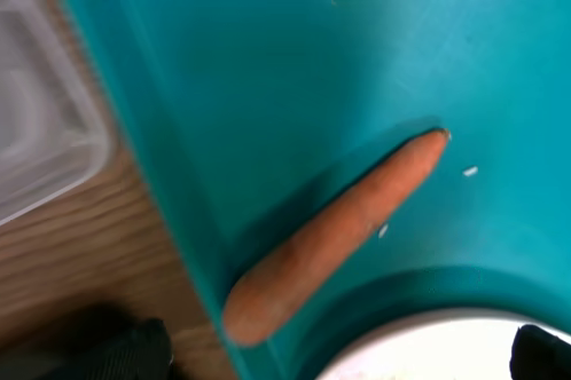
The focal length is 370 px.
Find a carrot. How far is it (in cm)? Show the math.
Position in the image: (273, 290)
Edge pixels: (228, 335), (431, 132)
Size in the image = √((431 - 228)² + (335 - 132)²) = 287 px
True size ≈ 12.6 cm
Depth = focal length × true size / size in the image = 370 × 12.6 / 287 = 16.2 cm
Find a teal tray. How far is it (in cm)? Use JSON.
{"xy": [270, 92], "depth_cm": 15.3}
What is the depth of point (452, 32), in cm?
14.2
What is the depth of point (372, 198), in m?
0.151
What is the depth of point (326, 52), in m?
0.146
